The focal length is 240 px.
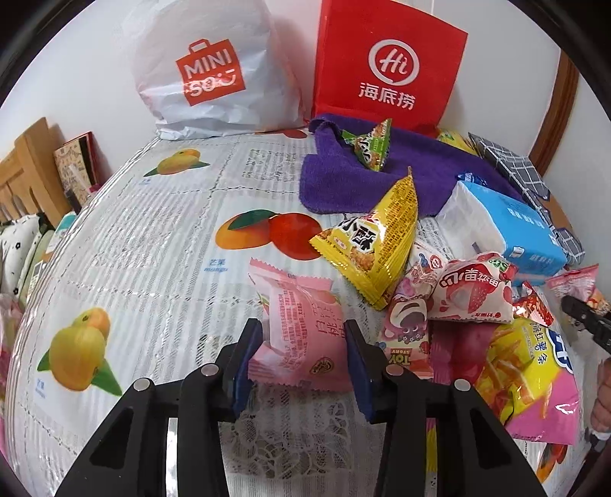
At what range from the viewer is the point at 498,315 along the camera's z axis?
92 mm

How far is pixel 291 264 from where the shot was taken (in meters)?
0.160

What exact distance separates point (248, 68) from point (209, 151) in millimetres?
131

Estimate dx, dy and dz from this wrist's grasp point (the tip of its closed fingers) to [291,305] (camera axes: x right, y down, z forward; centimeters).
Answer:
(-0.4, -1.6, -2.3)

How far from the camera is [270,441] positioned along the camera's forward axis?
87 mm

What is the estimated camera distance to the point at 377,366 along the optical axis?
0.078 m

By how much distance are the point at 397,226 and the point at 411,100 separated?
31.6cm

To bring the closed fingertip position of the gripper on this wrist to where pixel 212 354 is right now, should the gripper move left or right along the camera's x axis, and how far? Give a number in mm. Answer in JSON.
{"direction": "left", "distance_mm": 48}

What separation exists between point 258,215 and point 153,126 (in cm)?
46.0

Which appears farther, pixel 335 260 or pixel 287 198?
pixel 287 198

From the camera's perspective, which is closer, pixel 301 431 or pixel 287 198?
pixel 301 431

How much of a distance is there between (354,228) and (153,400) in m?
0.143

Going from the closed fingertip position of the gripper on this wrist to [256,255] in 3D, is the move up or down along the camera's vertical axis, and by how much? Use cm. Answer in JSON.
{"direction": "up", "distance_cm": 4.2}

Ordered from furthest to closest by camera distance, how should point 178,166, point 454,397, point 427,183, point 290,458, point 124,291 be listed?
point 178,166, point 427,183, point 124,291, point 290,458, point 454,397

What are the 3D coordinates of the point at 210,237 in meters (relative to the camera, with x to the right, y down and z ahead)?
(-0.070, -0.021, 0.169)

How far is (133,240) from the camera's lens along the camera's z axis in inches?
6.35

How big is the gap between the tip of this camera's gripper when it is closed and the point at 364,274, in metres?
0.052

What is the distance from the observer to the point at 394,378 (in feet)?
0.227

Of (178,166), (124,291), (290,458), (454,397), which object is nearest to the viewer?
(454,397)

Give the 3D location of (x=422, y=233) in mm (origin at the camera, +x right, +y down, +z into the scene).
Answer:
(113, -30, 197)

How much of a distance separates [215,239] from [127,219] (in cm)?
10.5

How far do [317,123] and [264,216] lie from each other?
0.701 ft

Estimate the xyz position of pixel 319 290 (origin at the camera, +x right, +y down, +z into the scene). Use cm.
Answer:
(1.0, 1.4, 12.9)

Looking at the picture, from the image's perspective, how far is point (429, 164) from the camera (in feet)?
1.027

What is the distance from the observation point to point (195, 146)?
0.280m

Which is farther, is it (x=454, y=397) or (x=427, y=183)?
(x=427, y=183)

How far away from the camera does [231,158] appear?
0.838 feet
